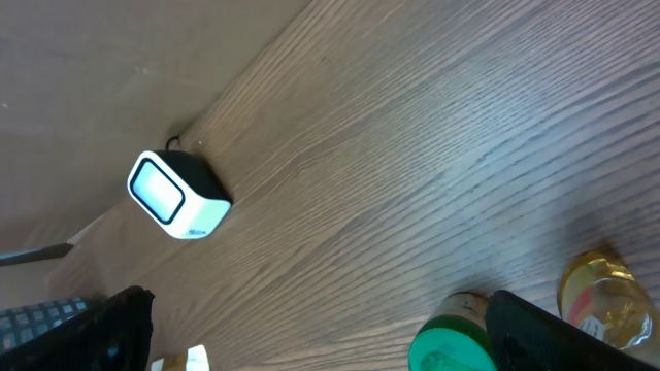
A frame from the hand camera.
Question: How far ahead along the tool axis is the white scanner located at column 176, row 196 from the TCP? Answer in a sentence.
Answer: Depth-wise, along the approach, the white scanner located at column 176, row 196 lies in front of the fingers by 32.6 centimeters.

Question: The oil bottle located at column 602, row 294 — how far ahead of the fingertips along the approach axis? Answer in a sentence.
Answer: Along the tool axis, the oil bottle located at column 602, row 294 sits beyond the tool tip by 9.0 centimeters.

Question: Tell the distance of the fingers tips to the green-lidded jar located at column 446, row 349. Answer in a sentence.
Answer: The gap between the jaw tips and the green-lidded jar located at column 446, row 349 is about 19.5 centimeters.

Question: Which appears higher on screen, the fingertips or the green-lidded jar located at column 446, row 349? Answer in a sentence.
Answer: The fingertips are higher in the camera image.

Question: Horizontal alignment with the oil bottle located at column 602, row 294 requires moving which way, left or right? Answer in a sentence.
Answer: In this image, the oil bottle located at column 602, row 294 sits on the gripper's right.

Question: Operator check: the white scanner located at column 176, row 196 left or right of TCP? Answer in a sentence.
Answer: The side of the gripper that the white scanner located at column 176, row 196 is on is the left.

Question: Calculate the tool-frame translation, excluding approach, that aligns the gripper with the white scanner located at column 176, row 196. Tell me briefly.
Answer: You'd move 20.3 centimeters left and 12.9 centimeters down.

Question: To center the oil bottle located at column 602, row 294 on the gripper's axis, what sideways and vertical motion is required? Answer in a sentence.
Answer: It's 17.2 centimeters right and 7.8 centimeters down in the gripper's frame.

